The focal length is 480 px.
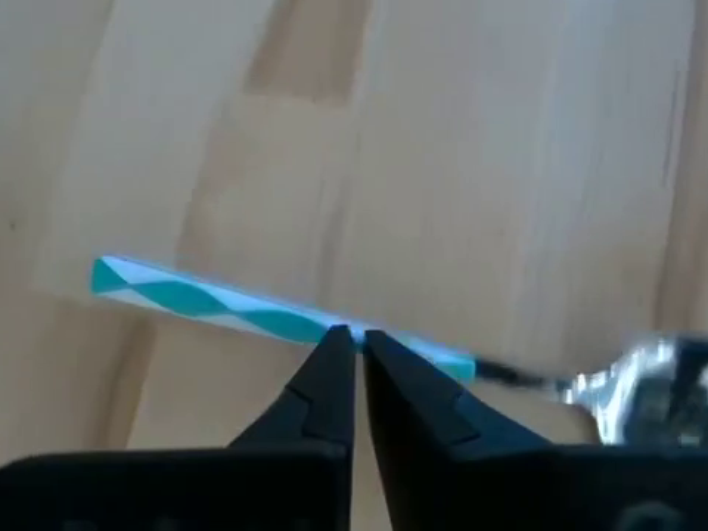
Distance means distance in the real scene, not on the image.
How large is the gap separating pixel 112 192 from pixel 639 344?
131 mm

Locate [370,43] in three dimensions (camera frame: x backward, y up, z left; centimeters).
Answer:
(-12.2, 5.7, -0.4)

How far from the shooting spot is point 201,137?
0.403 ft

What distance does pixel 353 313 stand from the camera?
4.45 inches

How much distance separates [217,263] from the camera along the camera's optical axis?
11.8 cm

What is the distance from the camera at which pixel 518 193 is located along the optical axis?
114 mm

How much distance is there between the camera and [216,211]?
0.12m

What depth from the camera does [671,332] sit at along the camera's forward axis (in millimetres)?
104

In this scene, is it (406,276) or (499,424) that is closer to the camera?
(499,424)

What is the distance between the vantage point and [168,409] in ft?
0.37

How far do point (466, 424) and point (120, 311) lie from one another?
0.301 feet

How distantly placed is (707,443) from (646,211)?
1.93 inches

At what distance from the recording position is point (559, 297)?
0.11m

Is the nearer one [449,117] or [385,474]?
[385,474]

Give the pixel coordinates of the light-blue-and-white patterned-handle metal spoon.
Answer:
(288, 316)

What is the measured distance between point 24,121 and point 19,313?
0.177 feet

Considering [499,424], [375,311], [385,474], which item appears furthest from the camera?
[375,311]

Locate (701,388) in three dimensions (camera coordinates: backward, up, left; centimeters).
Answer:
(-9.9, -2.5, -6.9)
